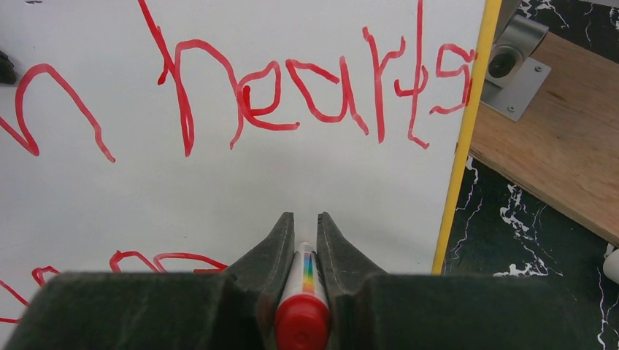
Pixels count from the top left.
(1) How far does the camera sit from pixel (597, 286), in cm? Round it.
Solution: 29
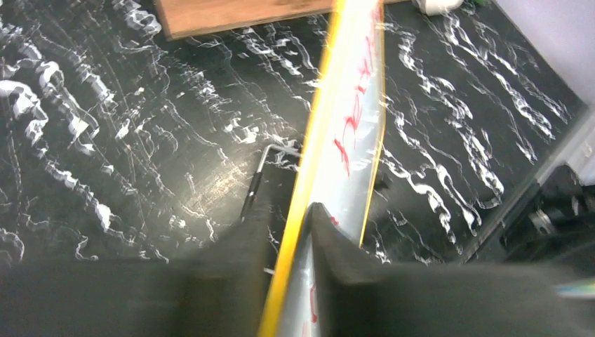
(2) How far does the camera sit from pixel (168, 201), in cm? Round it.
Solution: 36
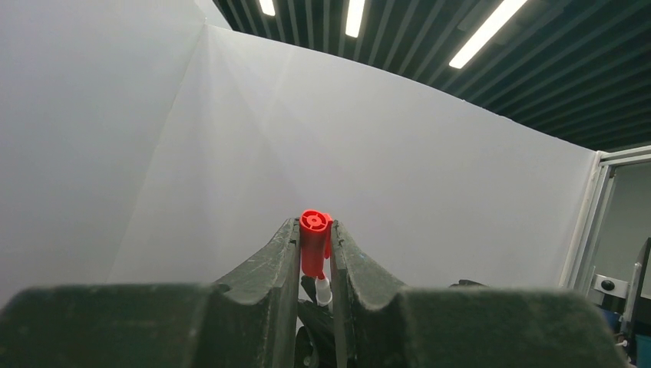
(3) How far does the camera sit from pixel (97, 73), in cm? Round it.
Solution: 59
